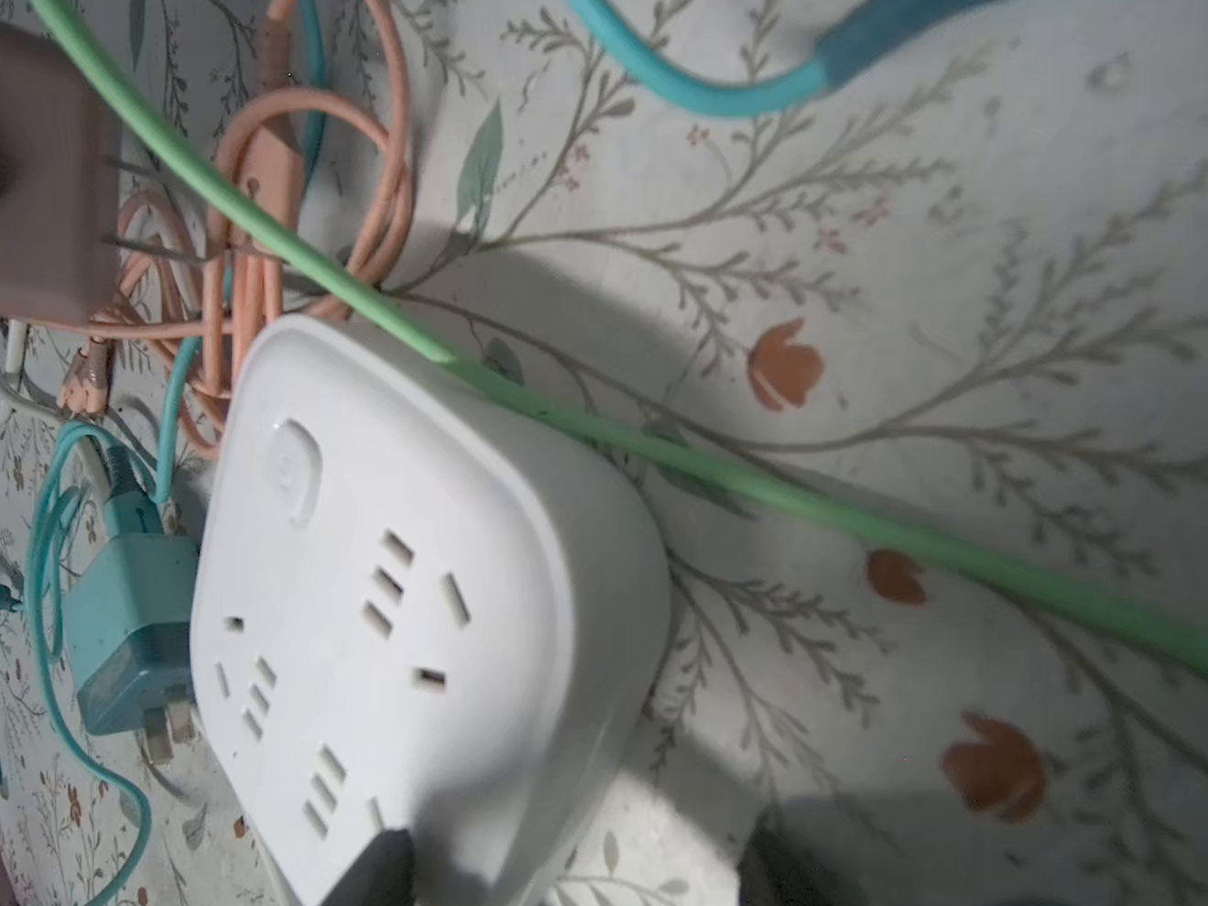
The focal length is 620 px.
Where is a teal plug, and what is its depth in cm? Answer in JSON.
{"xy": [128, 605], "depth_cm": 17.7}
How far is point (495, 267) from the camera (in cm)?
12.1
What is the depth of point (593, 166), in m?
0.107
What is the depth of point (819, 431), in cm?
8.7
